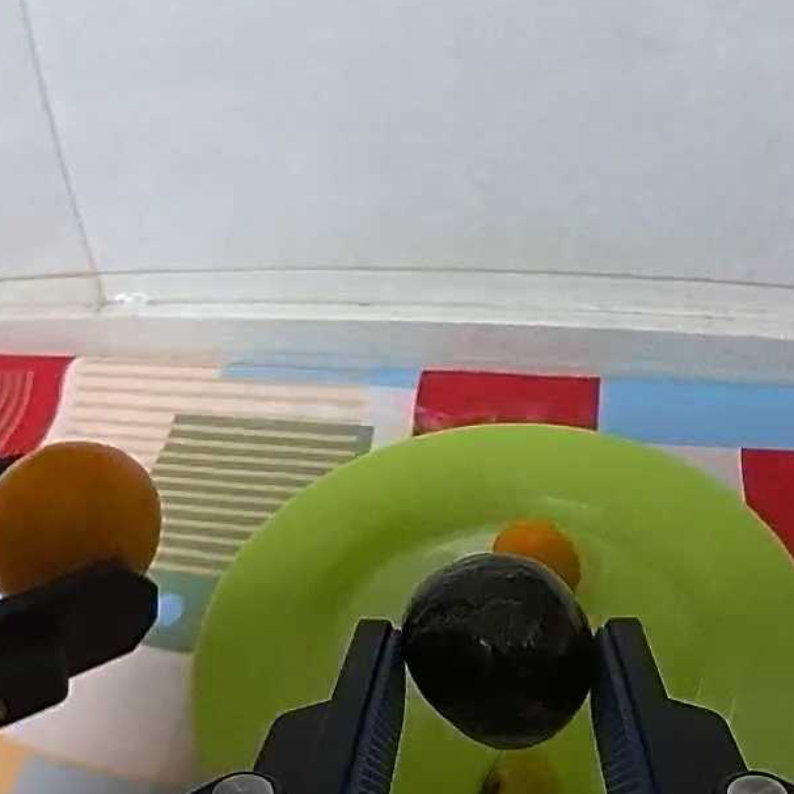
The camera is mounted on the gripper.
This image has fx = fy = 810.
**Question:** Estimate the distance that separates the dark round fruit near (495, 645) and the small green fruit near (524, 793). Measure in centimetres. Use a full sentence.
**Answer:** The distance from the dark round fruit near (495, 645) to the small green fruit near (524, 793) is 12.9 cm.

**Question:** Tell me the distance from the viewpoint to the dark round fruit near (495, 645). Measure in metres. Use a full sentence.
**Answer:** The camera is separated from the dark round fruit near (495, 645) by 0.106 m.

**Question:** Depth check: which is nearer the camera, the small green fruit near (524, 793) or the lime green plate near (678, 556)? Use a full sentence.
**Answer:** Checking the small green fruit near (524, 793) against the lime green plate near (678, 556), the one with less depth is the small green fruit.

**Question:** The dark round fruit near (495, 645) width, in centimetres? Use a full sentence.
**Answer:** The dark round fruit near (495, 645) is approximately 2.8 cm in width.

